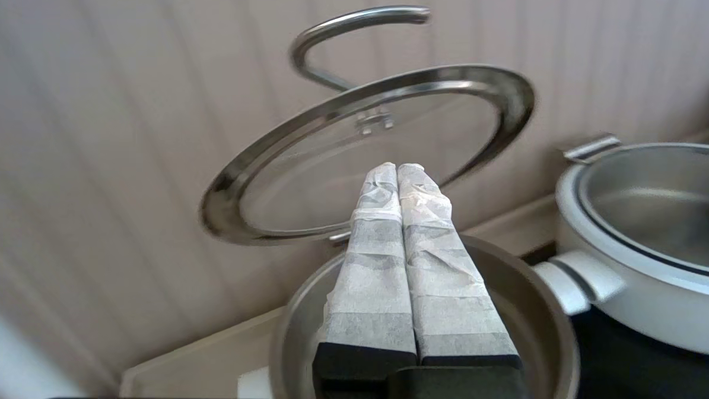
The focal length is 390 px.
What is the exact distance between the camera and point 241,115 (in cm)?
47.6

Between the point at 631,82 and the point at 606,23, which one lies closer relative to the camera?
the point at 606,23

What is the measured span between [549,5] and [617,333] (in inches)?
18.19

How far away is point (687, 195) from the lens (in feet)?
2.002

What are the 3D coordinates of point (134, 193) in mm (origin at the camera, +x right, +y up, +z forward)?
(-267, 8, 474)

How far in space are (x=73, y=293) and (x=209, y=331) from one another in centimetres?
18.9

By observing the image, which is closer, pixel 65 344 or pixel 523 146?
pixel 65 344

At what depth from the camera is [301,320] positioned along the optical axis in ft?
1.641

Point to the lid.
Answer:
(304, 183)

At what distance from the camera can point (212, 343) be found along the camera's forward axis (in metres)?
0.581

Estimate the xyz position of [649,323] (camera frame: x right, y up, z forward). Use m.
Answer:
(0.354, -0.148, 0.450)

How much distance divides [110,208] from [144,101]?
0.141m

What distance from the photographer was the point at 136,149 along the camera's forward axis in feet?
1.485

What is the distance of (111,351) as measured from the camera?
563mm

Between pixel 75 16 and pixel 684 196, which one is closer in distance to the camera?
pixel 75 16

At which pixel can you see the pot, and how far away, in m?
[542, 313], 0.434 m

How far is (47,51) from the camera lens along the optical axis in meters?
0.385

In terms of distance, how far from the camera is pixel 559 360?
385mm

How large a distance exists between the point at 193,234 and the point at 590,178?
0.583 meters
